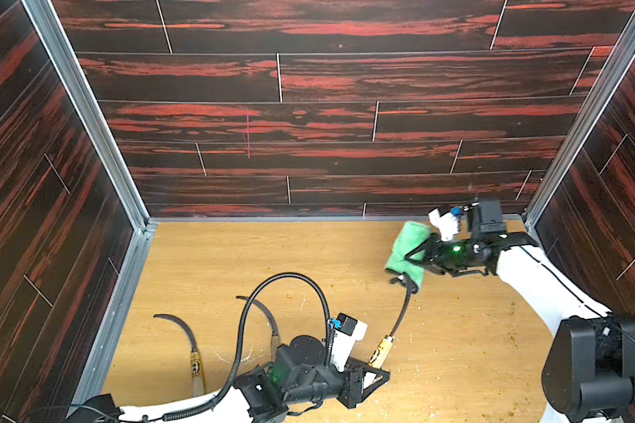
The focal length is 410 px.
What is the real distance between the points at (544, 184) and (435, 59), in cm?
51.4
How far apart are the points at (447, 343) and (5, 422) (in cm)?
90.7
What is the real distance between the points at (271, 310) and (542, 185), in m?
0.831
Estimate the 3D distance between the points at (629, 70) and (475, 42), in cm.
34.3
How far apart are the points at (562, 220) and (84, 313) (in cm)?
125.5
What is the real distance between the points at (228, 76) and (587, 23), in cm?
75.1
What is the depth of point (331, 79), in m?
0.910
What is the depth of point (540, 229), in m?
1.244
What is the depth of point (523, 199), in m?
1.211
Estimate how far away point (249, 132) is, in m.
1.011
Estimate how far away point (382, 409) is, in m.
0.873
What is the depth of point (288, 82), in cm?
91.2
